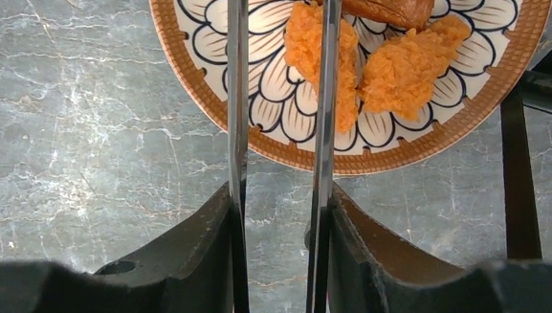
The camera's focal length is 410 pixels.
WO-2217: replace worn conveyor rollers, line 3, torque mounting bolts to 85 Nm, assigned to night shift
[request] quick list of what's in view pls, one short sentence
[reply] A patterned plate with orange food pieces on it, a grey stone-like surface, and the gripper's dark fingers with metal strips.
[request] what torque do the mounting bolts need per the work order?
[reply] 85 Nm
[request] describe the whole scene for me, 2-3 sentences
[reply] The camera looks down past a black gripper with two long metallic strips toward a grey, marbled surface. At the top is a round plate with a dark-outlined petal pattern and a brown rim. Two crinkly orange pieces and a smoother orange-brown item sit on it.
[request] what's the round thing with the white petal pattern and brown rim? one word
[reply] Plate
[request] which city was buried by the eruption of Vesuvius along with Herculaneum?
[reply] Pompeii
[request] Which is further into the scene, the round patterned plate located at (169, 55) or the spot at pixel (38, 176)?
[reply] the spot at pixel (38, 176)
